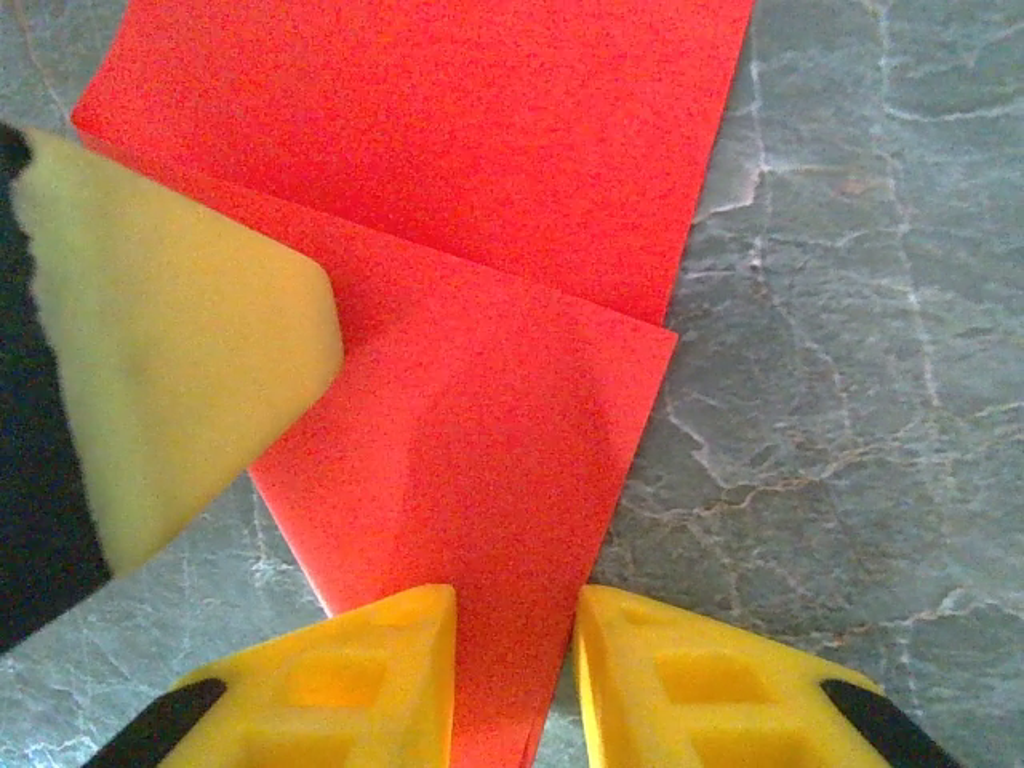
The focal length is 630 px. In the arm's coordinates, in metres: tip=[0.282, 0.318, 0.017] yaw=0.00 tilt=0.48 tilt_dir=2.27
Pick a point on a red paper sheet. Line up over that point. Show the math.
Red paper sheet: pixel (464, 456)
Where the gripper would land: (520, 614)
Error right in the image ~ -0.008 m
Error up in the image ~ 0.024 m
Image right, in the arm's axes = (cos(yaw), sin(yaw)) = (cos(0.00), sin(0.00)) = (1.000, 0.000)
Image up, in the arm's axes = (-sin(yaw), cos(yaw)) = (0.000, 1.000)
Move = error right * image right + error up * image up = -0.008 * (1.000, 0.000) + 0.024 * (0.000, 1.000) = (-0.008, 0.024) m
Target = tip + move = (0.282, 0.318) + (-0.008, 0.024) = (0.274, 0.342) m
Length of the move = sqrt((-0.008)**2 + 0.024**2) = 0.025 m
Lined up to begin with (within 0.02 m)? 0.025 >= 0.02, so no
